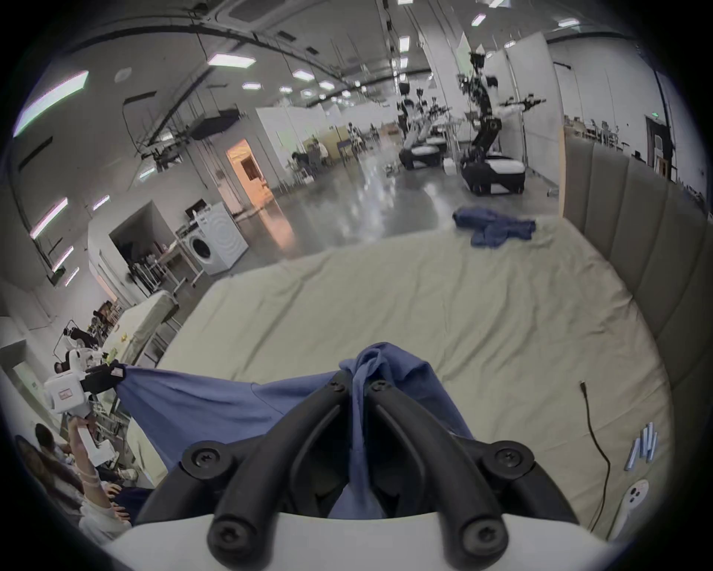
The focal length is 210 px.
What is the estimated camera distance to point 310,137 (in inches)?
225.64

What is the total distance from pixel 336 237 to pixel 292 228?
113.1 centimetres

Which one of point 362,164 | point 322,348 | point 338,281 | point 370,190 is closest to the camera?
point 322,348

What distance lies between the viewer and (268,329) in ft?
2.192

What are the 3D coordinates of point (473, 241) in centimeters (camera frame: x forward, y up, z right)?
(64.8, 15.2, 40.2)

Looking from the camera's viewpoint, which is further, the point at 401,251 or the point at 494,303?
the point at 401,251

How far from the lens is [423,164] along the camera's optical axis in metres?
3.102

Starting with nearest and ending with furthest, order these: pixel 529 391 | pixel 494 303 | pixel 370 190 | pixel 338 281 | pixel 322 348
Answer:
pixel 529 391
pixel 494 303
pixel 322 348
pixel 338 281
pixel 370 190

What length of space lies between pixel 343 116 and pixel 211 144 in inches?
186.76

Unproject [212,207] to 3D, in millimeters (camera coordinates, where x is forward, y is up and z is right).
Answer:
(2332, 1076, -1964)

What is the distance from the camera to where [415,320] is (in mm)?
509

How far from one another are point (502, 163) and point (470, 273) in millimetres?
1908

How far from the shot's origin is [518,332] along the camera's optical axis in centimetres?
37.2

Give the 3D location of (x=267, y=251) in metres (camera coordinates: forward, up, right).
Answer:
(2.573, 0.444, -1.157)

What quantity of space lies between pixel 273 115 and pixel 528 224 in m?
7.731

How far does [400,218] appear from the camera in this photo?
2.025 m

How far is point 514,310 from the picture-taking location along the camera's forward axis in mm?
416

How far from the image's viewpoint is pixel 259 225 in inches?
154.31

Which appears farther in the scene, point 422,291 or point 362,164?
point 362,164

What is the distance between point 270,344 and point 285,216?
349.2 centimetres

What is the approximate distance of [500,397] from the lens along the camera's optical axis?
0.298 metres

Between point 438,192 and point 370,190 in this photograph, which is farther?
point 370,190

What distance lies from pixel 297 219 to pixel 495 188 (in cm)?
279.4
